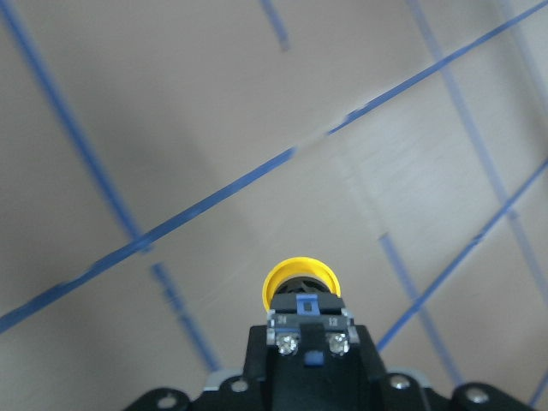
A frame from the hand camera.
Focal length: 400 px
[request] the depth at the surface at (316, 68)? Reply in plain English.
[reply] Approximately 40.0 cm.
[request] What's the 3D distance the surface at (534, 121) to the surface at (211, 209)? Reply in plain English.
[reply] I get 46.9 cm.
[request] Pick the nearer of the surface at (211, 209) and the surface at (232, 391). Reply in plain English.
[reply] Looks like the surface at (232, 391).
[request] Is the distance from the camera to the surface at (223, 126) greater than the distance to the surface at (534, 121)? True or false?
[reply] false
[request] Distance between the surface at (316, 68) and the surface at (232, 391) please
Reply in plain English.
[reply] Around 35.0 cm, point to point.
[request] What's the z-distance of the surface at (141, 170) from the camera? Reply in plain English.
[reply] I'd estimate 32.0 cm.
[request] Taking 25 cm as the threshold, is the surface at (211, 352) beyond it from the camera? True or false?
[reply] true
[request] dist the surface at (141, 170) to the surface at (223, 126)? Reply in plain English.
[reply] 8.1 cm
